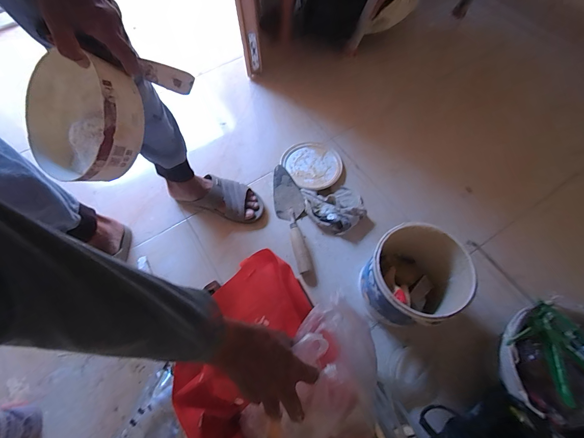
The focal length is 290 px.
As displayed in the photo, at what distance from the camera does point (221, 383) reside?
46.7cm

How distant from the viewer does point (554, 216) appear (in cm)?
125.7

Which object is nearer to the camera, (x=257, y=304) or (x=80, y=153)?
(x=80, y=153)

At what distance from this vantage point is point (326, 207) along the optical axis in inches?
30.16

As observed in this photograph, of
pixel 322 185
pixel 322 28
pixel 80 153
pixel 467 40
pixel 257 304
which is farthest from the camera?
pixel 467 40

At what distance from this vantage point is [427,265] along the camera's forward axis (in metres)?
0.64

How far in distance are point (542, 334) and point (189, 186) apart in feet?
2.59

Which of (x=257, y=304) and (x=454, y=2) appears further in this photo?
(x=454, y=2)

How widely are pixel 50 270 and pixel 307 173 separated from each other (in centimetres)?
69.9

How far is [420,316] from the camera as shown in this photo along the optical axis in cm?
49.4

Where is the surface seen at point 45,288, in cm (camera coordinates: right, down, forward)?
(-16.2, 4.6, 19.0)

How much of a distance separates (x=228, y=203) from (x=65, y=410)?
55.4 cm

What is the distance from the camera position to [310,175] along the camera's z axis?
0.84 meters

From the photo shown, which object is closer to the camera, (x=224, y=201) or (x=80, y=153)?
(x=80, y=153)

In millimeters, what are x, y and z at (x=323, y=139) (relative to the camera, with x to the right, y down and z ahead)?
(98, -248, 906)

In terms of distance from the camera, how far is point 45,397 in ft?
2.02

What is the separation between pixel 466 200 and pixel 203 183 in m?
0.72

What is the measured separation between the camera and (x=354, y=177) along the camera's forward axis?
0.84 metres

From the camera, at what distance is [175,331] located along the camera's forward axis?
270 mm

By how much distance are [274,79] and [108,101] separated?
890 millimetres

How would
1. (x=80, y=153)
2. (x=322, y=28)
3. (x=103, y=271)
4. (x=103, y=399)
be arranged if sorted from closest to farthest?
(x=103, y=271), (x=80, y=153), (x=103, y=399), (x=322, y=28)

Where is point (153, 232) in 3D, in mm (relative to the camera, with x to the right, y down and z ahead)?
(-374, 36, 778)

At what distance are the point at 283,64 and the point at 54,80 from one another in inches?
33.56
